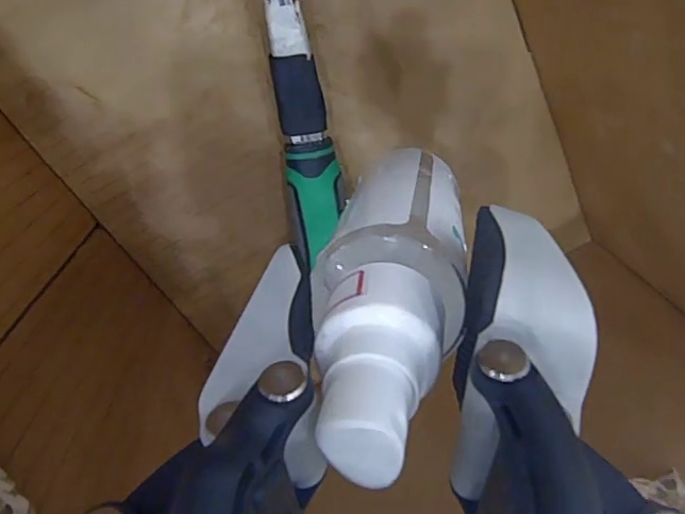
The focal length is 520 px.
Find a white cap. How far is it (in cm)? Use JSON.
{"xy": [369, 396], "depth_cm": 8.4}
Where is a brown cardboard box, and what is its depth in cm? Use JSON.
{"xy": [11, 216], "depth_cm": 19.5}
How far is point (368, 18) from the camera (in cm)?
22.5
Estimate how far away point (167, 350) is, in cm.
24.8
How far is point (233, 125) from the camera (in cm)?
23.3
